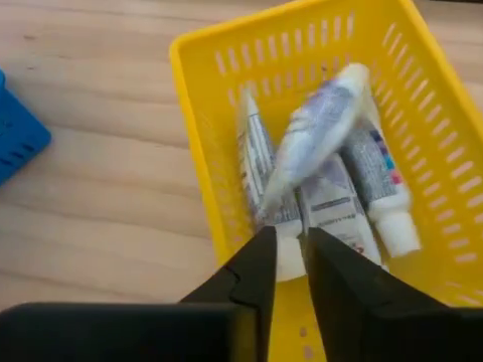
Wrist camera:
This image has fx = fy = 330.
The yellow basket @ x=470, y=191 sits eighty-five millimetres from the gripper's fingertips.
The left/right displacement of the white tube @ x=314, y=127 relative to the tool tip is thirteen millimetres to the right.
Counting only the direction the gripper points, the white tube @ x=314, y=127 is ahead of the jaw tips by fifty-nine millimetres.
